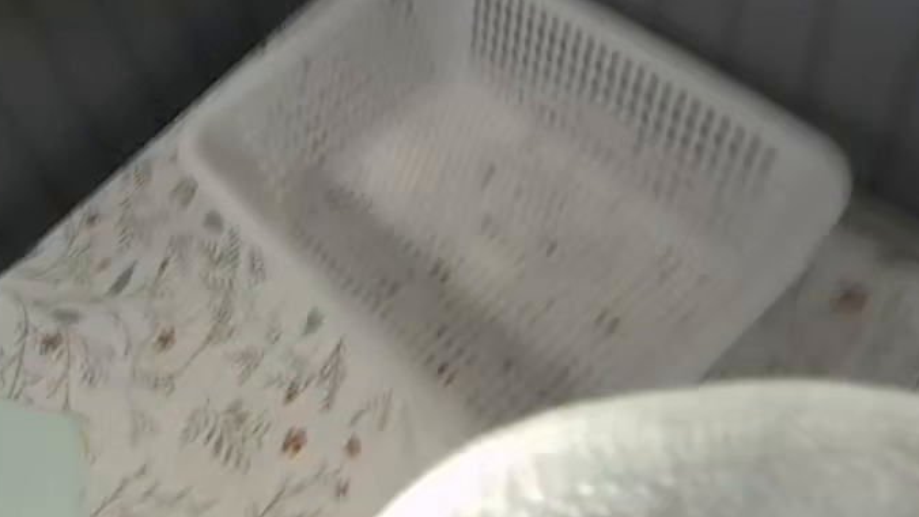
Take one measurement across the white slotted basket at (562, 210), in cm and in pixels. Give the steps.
Physical size ≈ 25.4 cm
Edge pixels: (372, 327), (642, 34)
Size in the image = sqrt((642 - 372)^2 + (327 - 34)^2) = 398 px
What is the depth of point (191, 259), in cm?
69.5
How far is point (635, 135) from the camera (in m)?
0.634
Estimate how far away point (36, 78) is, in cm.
71.9
